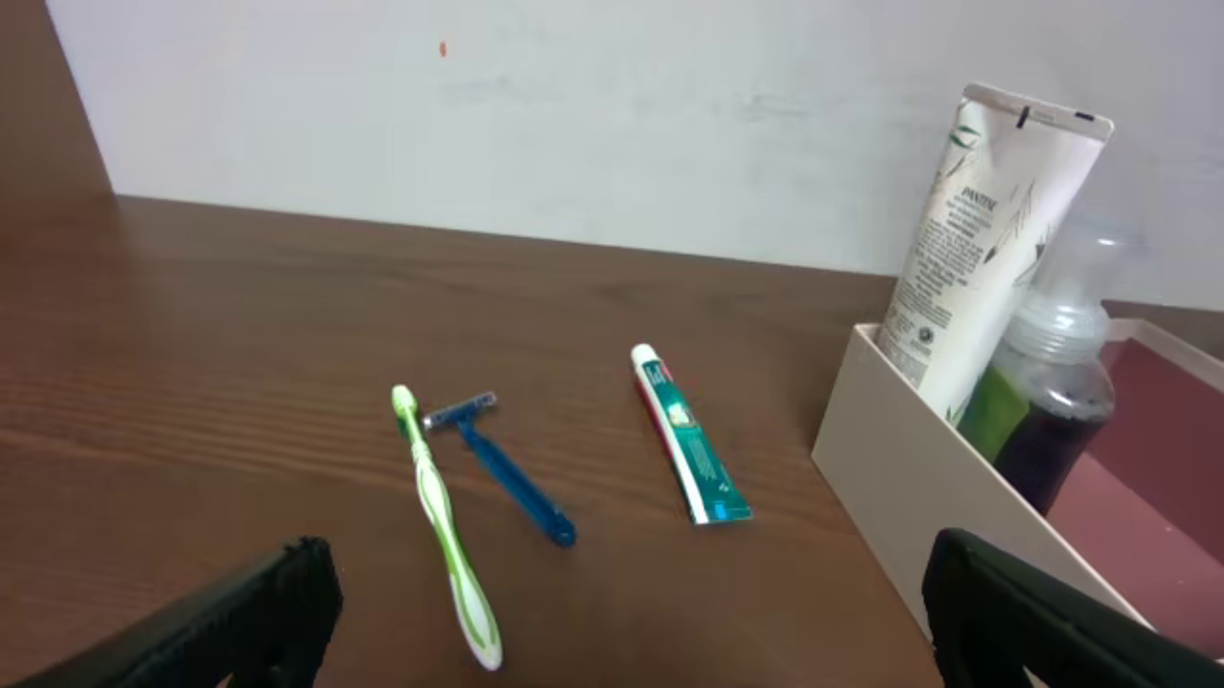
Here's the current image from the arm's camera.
Question: Which way would a fan aimed from the bottle at (1039, 409) at the toothpaste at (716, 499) push the air, left or right as seen by the camera? Format: JSON
Answer: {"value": "left"}

Question: Someone behind the camera has a finger on the bottle at (1039, 409). Should I tell them to slide it right or left to reach the toothpaste? Format: JSON
Answer: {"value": "left"}

Question: Tapping the white leaf-printed tube on its left edge sends it which way, toward the centre or away from the centre of the image? Format: JSON
Answer: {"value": "away from the centre"}

Question: With x growing to the right, is centre_x minus the white leaf-printed tube's x greater than zero? Format: JSON
Answer: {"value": "no"}

